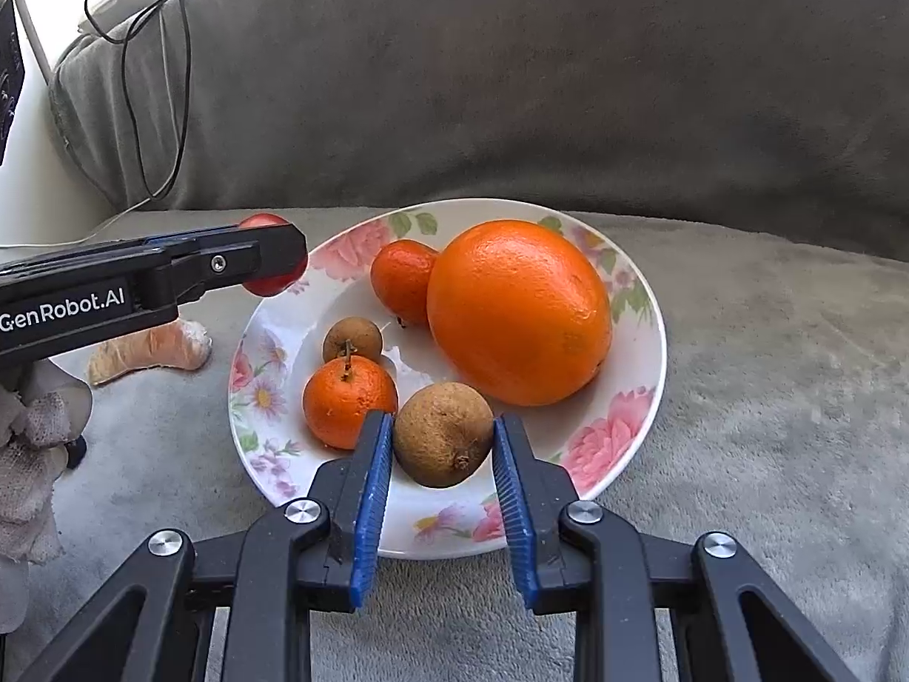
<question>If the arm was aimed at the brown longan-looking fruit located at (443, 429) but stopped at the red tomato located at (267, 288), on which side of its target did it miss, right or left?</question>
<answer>left</answer>
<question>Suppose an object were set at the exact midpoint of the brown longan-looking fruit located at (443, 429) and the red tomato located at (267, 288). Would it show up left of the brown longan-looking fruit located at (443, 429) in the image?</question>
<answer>yes</answer>
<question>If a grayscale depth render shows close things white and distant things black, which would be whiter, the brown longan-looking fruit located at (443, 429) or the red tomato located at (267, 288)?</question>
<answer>the brown longan-looking fruit</answer>
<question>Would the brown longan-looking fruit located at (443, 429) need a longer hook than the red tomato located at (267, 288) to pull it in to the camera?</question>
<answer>no</answer>
